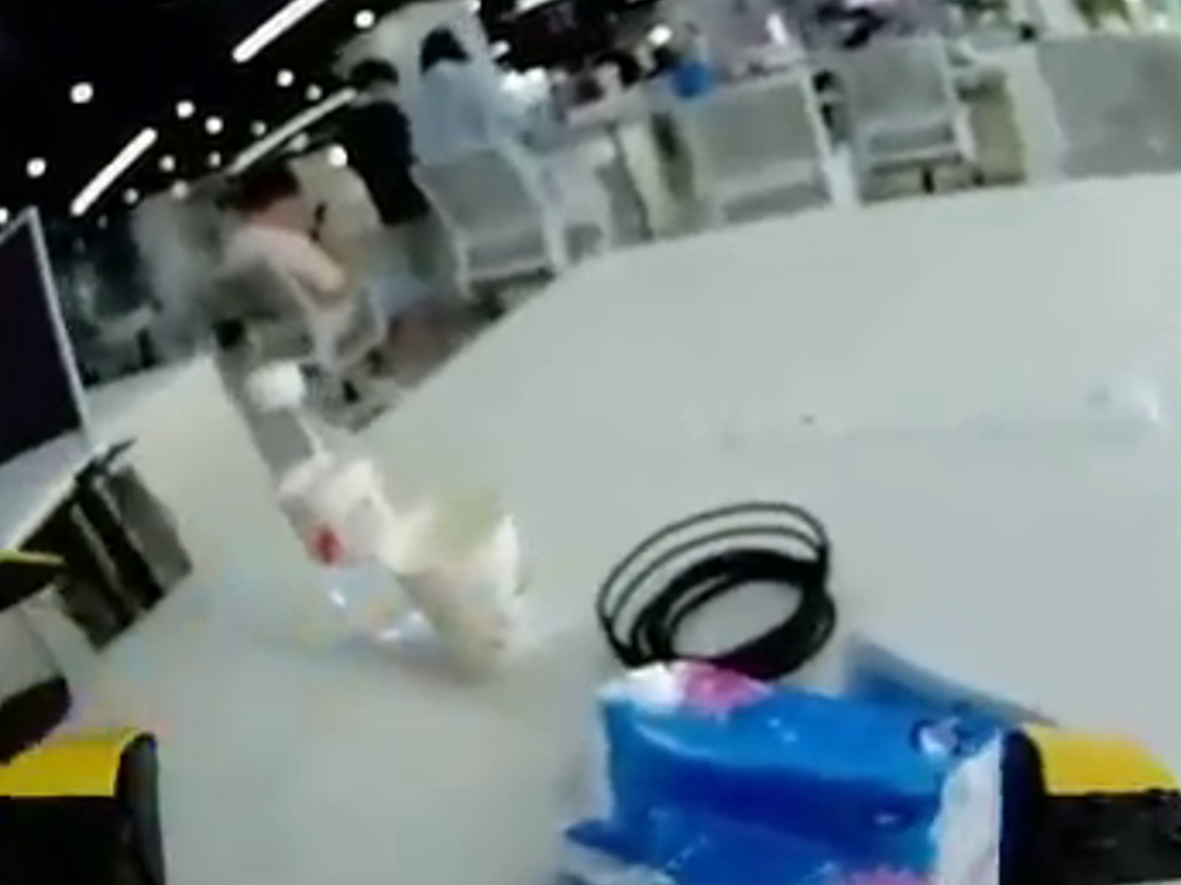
The actual length of the white paper cup at (448, 574) is close to 8.9 centimeters.
The picture puts the white paper cup at (448, 574) at a depth of 33.0 centimeters.
The white paper cup at (448, 574) has a width of 5.5 centimeters.
